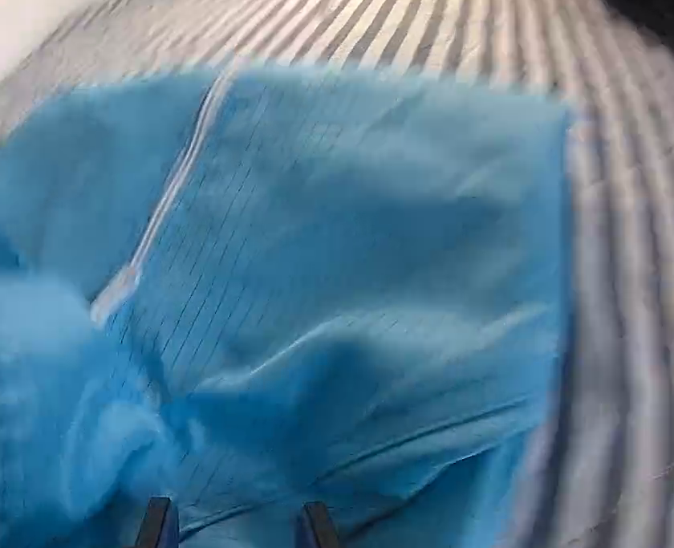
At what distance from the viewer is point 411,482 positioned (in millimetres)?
121

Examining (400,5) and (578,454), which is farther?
(400,5)

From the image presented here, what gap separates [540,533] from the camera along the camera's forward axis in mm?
130

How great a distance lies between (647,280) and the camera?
18.0 centimetres

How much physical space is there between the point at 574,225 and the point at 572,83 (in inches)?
5.41

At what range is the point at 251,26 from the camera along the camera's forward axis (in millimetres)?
406

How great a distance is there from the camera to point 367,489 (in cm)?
12.3

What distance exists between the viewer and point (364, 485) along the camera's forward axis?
123 millimetres

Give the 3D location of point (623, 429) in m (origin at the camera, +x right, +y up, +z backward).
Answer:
(0.102, -0.046, -0.145)

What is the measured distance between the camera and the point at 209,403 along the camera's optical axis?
13.9 centimetres

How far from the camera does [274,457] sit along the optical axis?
0.132 m

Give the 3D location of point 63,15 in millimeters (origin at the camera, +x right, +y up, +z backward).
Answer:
(-364, 405, -579)

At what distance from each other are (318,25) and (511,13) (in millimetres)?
165

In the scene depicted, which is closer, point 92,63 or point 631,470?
point 631,470

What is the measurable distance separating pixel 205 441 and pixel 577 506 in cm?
12.0

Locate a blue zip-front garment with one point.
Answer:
(303,274)

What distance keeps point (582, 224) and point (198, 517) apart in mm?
193
